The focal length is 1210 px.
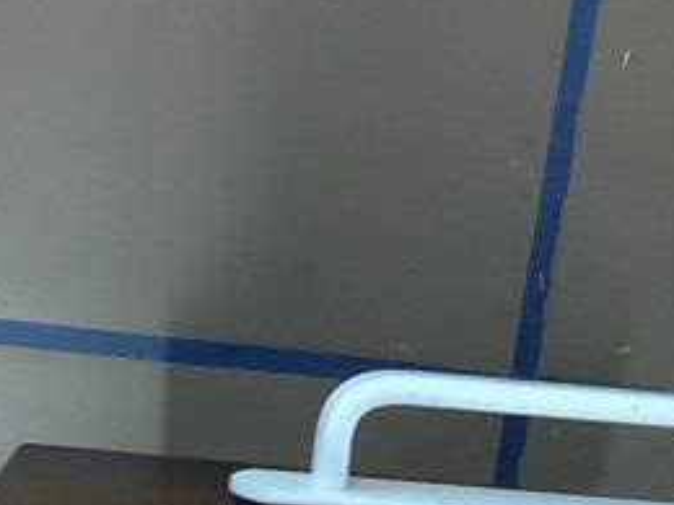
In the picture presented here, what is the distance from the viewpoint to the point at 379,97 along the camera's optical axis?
1.472ft

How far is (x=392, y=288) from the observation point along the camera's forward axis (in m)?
0.46

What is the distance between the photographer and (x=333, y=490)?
0.966 ft

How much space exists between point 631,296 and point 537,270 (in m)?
0.04

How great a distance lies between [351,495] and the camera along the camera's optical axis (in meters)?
0.29

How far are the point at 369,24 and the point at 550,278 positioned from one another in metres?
0.12

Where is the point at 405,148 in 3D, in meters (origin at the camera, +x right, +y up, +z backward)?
(0.025, 0.037, -0.452)

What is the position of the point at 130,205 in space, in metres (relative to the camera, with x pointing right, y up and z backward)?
(-0.076, 0.017, -0.444)

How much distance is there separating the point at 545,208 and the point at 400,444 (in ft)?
0.34

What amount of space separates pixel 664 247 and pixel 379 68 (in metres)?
0.12

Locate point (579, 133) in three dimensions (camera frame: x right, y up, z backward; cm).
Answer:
(8.7, 4.3, -45.7)

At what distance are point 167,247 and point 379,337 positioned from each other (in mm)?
87

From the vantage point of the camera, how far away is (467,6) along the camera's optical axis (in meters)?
0.45

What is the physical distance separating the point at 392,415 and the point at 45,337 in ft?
0.44

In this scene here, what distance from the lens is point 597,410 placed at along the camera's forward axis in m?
0.30

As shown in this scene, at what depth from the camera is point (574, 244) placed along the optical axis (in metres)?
0.46

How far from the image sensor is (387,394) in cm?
29.8

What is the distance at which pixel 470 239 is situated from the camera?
1.502 ft
